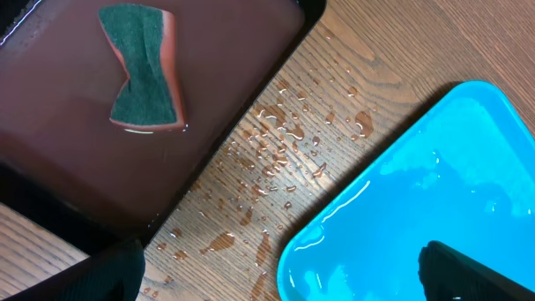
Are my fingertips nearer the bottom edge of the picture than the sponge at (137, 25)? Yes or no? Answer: Yes
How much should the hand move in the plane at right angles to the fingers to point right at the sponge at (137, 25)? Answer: 106 millimetres left and 65 millimetres up
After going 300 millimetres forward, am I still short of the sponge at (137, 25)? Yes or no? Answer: No
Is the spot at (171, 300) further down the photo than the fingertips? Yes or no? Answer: Yes
